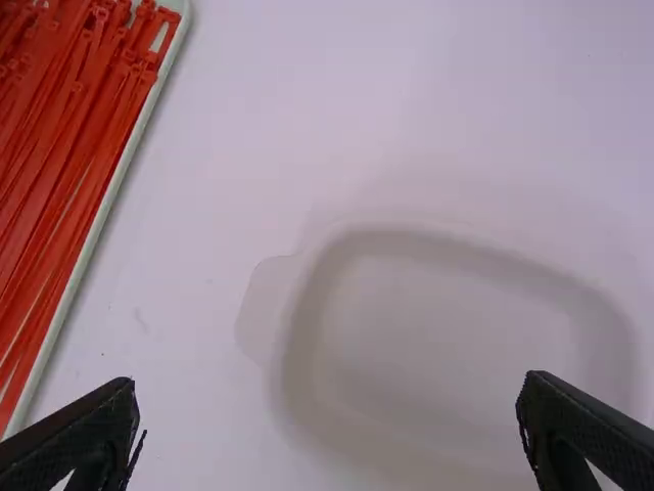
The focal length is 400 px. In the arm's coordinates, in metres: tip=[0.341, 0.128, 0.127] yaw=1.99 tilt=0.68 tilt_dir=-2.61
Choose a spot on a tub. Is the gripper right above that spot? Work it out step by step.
Tub: pixel (450, 339)
Going straight down, the gripper lands at: (354, 362)
Error right in the picture ~ 0.058 m
Error up in the picture ~ 0.013 m
Picture right, in the arm's axes = (cos(yaw), sin(yaw)) = (cos(1.99), sin(1.99)) = (-0.407, 0.913)
Picture up, in the arm's axes = (-sin(yaw), cos(yaw)) = (-0.913, -0.407)
Move = error right * picture right + error up * picture up = 0.058 * (-0.407, 0.913) + 0.013 * (-0.913, -0.407) = (-0.035, 0.048) m
New position = tip + move = (0.341, 0.128) + (-0.035, 0.048) = (0.306, 0.176) m
Length of the move = sqrt((-0.035)**2 + 0.048**2) = 0.059 m
Lined up (within 0.02 m)? 0.059 >= 0.02, so no
